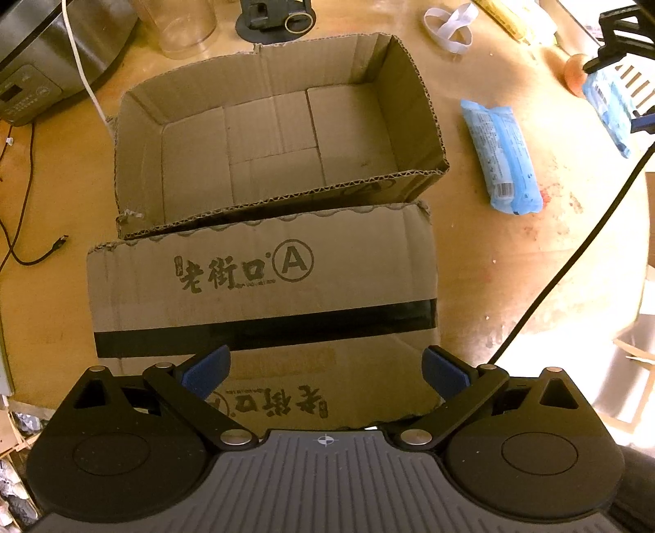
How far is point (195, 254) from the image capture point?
0.16m

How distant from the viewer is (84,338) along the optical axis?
0.24 m

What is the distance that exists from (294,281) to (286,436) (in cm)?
11.1

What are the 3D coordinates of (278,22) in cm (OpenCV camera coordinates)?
(-4.5, -24.7, 21.6)

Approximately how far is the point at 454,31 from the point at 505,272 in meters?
0.29

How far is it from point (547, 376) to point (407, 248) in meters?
0.11

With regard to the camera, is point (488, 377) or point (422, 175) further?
point (422, 175)

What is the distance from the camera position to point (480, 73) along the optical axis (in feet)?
0.86

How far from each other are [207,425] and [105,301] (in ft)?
0.50

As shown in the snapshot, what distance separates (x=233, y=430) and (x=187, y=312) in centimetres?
11.8

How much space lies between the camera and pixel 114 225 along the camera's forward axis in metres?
0.24

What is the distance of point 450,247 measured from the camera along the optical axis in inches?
10.19

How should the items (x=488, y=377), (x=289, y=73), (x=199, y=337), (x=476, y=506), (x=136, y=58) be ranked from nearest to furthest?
1. (x=476, y=506)
2. (x=488, y=377)
3. (x=199, y=337)
4. (x=289, y=73)
5. (x=136, y=58)

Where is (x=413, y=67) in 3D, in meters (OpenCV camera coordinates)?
(0.066, -0.156, 0.179)

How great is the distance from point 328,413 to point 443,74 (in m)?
0.34

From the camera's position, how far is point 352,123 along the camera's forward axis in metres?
0.25

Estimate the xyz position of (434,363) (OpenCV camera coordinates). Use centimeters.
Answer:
(4.6, 3.6, 11.8)

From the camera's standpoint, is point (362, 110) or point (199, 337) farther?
point (362, 110)

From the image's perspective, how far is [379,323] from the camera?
0.17 m

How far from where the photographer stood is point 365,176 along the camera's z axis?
0.25m

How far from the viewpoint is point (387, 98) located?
0.23 meters

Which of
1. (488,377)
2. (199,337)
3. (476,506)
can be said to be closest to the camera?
(476,506)

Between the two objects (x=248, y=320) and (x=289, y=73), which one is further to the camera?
(x=289, y=73)
